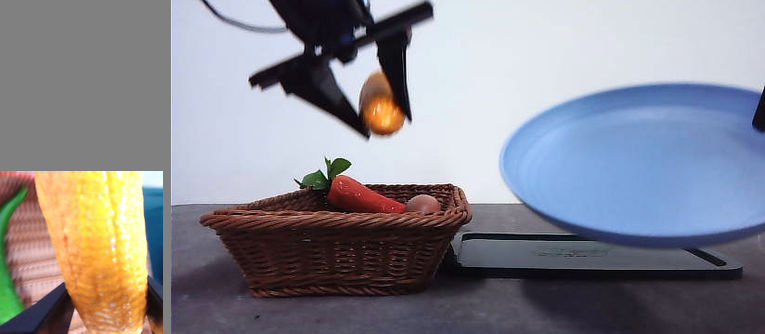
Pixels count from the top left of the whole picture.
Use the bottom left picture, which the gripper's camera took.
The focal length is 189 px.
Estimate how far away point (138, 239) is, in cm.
8.4
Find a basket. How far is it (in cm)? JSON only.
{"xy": [36, 259], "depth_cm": 21.8}
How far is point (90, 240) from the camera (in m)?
0.074
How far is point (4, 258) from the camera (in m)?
0.192
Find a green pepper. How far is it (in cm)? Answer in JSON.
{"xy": [0, 276], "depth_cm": 18.3}
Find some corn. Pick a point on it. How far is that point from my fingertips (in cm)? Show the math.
Where the fingertips would meet: at (111, 279), depth ≈ 12.3 cm
Corn: at (98, 229), depth ≈ 7.3 cm
Ahead = object depth − fingertip depth = 7.3 − 12.3 = -5.0 cm
Right of the fingertips ≈ -0.5 cm
Down from the fingertips ≈ -3.1 cm
Total distance = √(ahead² + right² + down²) = √((-5.0)² + (-0.5)² + (-3.1)²) = 5.9 cm
